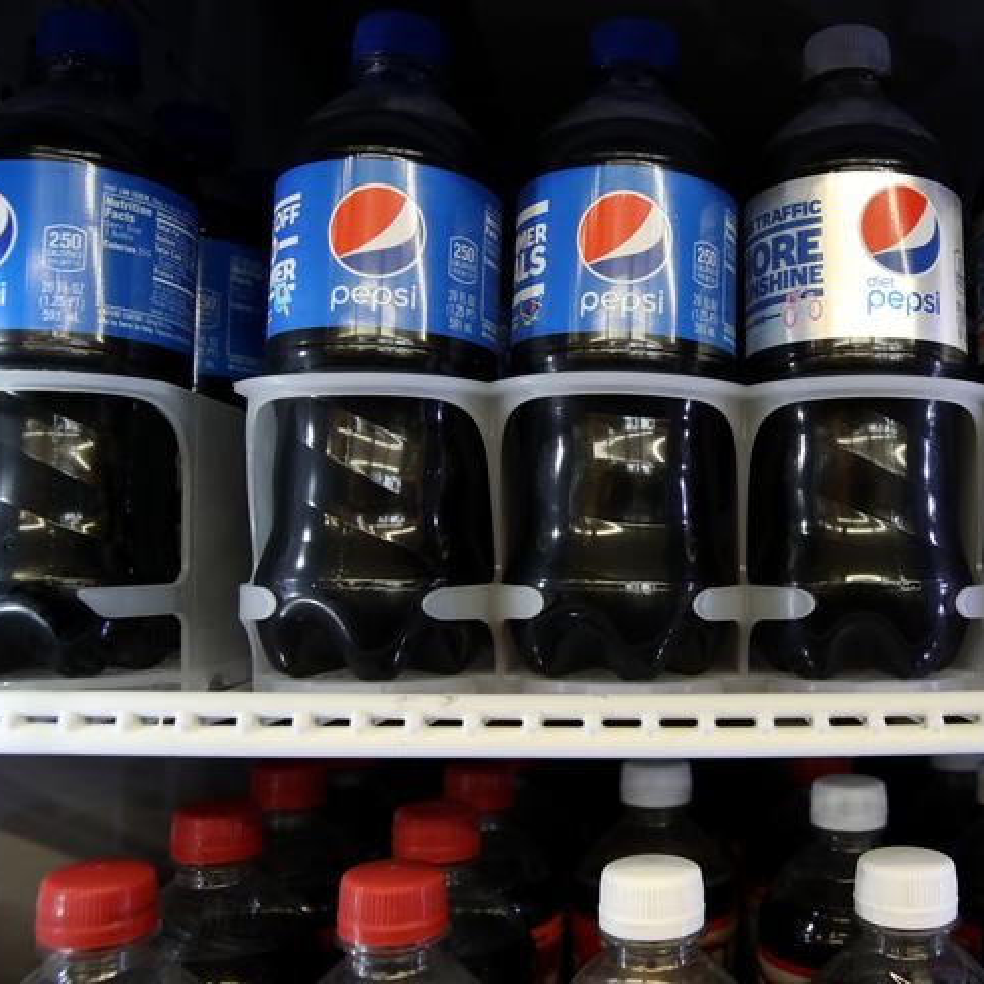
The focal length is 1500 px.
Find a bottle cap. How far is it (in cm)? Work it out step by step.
Pixel: (95, 904)
Endpoints: (35, 920), (156, 890)
Size in pixels = √((156 − 35)² + (920 − 890)²) = 125 px
Physical size ≈ 3.2 cm
Depth = focal length × physical size / size in pixels = 1500 × 3.2 / 125 = 38.4 cm
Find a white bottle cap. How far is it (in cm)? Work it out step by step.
Pixel: (906, 888)
Endpoints: (855, 880), (958, 896)
Size in pixels = √((958 − 855)² + (896 − 880)²) = 104 px
Physical size ≈ 2.8 cm
Depth = focal length × physical size / size in pixels = 1500 × 2.8 / 104 = 40.4 cm
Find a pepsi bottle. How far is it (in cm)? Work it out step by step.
Pixel: (382, 313)
Endpoints: (370, 676), (394, 11)
Size in pixels = √((394 − 370)² + (676 − 11)²) = 665 px
Physical size ≈ 19.2 cm
Depth = focal length × physical size / size in pixels = 1500 × 19.2 / 665 = 43.3 cm
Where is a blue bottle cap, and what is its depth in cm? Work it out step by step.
Pixel: (398, 37)
Endpoints: (353, 33), (444, 41)
Size in pixels = √((444 − 353)² + (41 − 33)²) = 91 px
Physical size ≈ 2.9 cm
Depth = focal length × physical size / size in pixels = 1500 × 2.9 / 91 = 47.8 cm
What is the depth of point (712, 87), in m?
0.594
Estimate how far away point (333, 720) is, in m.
0.398
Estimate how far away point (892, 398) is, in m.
0.433
